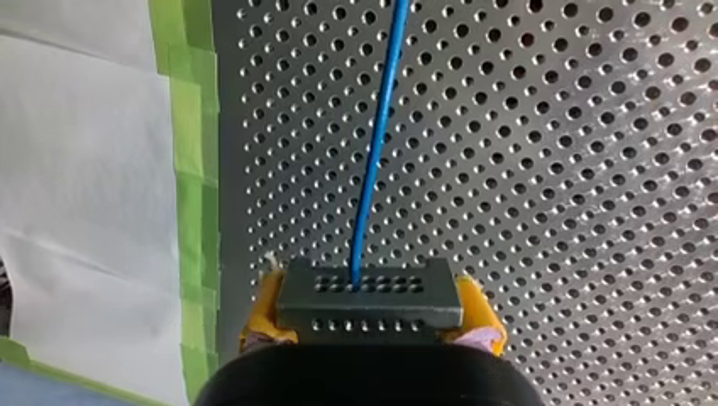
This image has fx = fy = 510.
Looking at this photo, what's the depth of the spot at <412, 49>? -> approximately 33.6 cm
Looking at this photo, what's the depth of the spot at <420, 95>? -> approximately 35.1 cm
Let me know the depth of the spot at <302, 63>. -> approximately 36.1 cm
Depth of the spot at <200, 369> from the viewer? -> approximately 58.1 cm
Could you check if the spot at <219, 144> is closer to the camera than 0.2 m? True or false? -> false
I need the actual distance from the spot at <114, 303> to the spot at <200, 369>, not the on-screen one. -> approximately 12.1 cm
